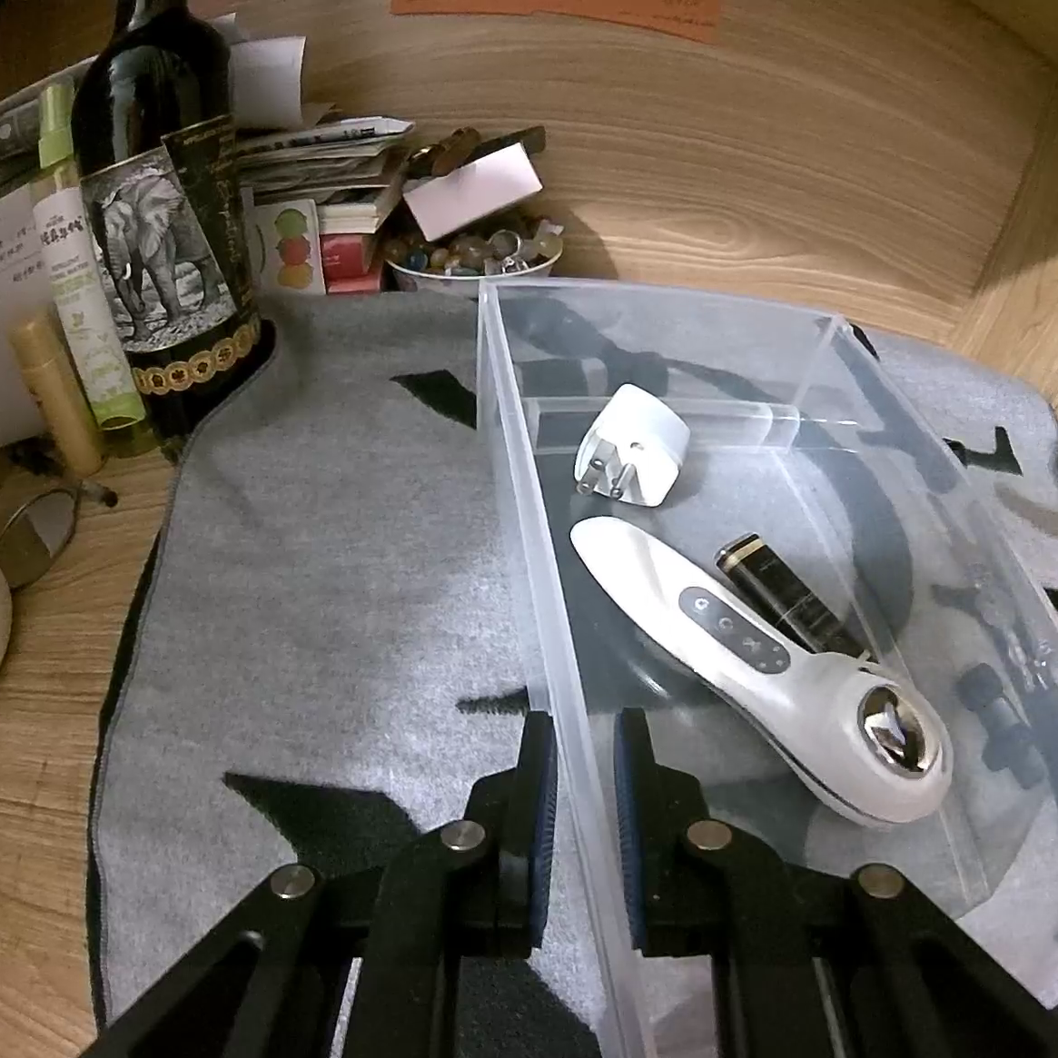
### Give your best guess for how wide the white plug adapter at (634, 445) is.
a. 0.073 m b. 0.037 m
b

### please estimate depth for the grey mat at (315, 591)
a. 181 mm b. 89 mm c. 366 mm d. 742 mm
a

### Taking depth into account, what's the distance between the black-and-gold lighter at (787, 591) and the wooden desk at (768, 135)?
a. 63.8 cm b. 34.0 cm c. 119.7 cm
b

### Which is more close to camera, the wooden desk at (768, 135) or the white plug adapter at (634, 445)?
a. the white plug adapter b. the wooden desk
a

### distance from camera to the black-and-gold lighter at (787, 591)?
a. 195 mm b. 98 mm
a

